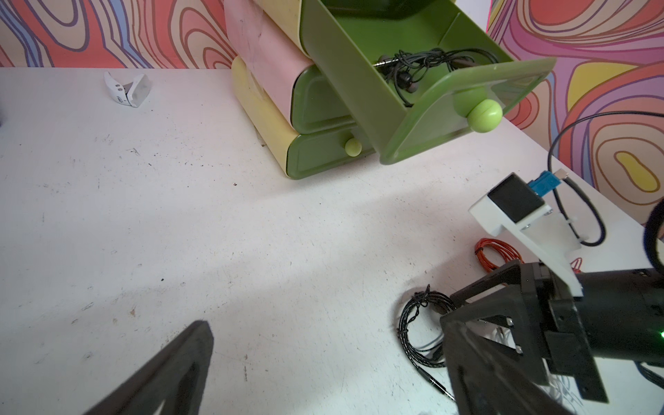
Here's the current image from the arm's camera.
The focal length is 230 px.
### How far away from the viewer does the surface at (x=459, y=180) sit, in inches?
~16.3 in

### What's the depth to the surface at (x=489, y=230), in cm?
~19.1 cm

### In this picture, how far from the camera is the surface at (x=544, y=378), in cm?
~17.4 cm

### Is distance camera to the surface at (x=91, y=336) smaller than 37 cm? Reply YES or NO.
YES

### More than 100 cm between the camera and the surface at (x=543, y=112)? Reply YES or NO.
NO

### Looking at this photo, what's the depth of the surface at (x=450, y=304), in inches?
~10.0 in

